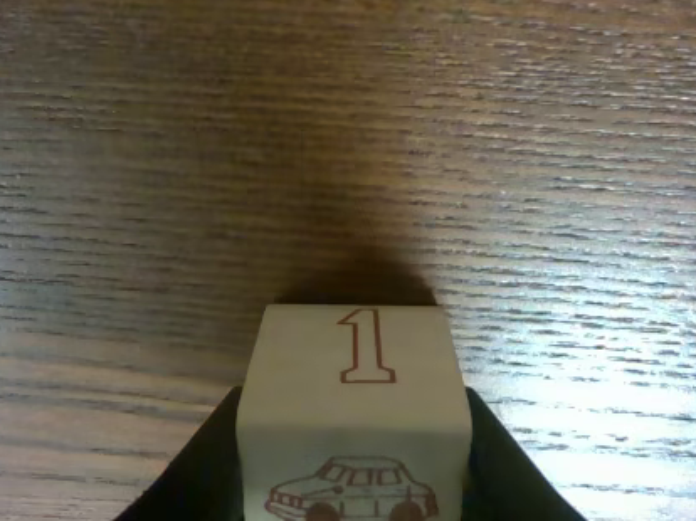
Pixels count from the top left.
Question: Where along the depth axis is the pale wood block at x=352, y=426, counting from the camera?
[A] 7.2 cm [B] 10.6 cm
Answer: A

